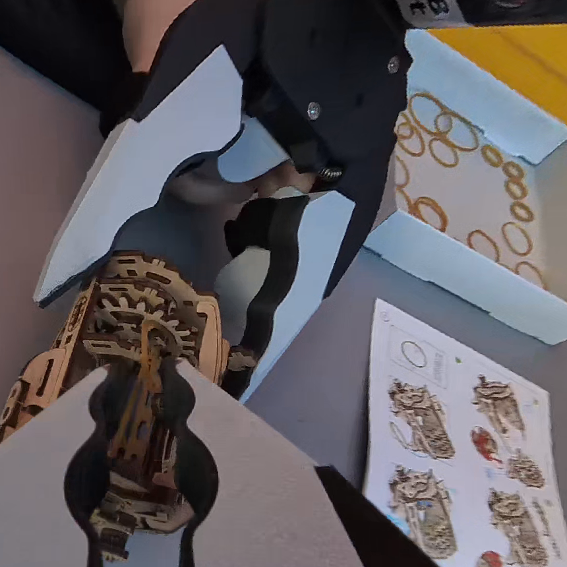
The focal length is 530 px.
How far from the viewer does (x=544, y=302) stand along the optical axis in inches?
15.52

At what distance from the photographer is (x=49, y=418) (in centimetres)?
9.7

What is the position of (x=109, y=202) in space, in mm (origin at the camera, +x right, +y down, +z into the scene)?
(-57, -25, 174)

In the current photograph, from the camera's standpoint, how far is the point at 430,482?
0.960ft

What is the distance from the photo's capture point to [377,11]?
0.236 meters

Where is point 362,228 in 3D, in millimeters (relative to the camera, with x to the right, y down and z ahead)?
(27, -18, 246)

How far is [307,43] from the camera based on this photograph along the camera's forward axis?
21.7 centimetres

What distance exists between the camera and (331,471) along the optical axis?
0.095m

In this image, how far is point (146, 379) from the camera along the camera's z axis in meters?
0.162

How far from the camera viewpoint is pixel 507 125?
0.521 meters

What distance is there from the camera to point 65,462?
0.279ft
